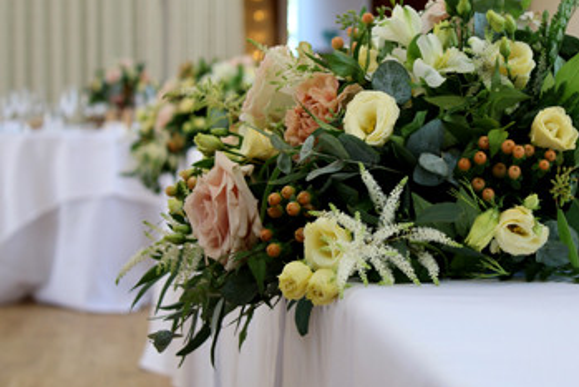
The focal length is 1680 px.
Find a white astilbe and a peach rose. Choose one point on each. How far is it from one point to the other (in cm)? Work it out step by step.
White astilbe: pixel (382, 238), depth ≈ 143.4 cm
Peach rose: pixel (224, 211), depth ≈ 153.5 cm
Offset across the image ≈ 14.7 cm
Depth offset = 153.5 − 143.4 = 10.1 cm
Distance = √(offset across the image² + depth offset²) = √(14.7² + 10.1²) = 17.8 cm
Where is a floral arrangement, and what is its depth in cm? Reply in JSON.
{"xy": [425, 160], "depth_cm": 148.4}
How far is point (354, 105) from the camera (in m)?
1.515
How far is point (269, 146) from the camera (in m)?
1.614
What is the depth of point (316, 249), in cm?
144.6
